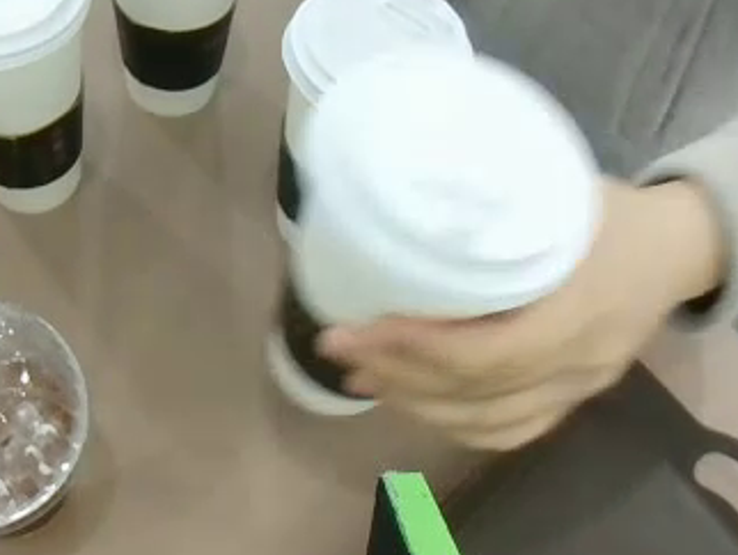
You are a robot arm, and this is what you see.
Query: Tell me the distance from the camera to the spot at pixel (250,480). (Unit: inches) Roughly is fine.
Result: 17 in
Query: Checking: how far is the spot at pixel (250,480) from the spot at pixel (608,251)? (Unit: inches) Roughly is fine.
Result: 9 in
Query: From the camera, how far is the spot at pixel (597,501)? (Unit: inches) Roughly is fine.
Result: 18 in
Query: How long would a straight line from the spot at pixel (548,92) to the spot at pixel (539,535) be? (Unit: inches) Roughly is fine.
Result: 13 in
Query: Find the distance between the spot at pixel (539,535) and the camera. (Unit: inches) Roughly is fine.
Result: 18 in
Query: The spot at pixel (608,251) and the spot at pixel (693,441): which is further from the camera?
Result: the spot at pixel (693,441)
Query: Is the spot at pixel (548,92) more in the foreground than the spot at pixel (718,368)?
Result: no
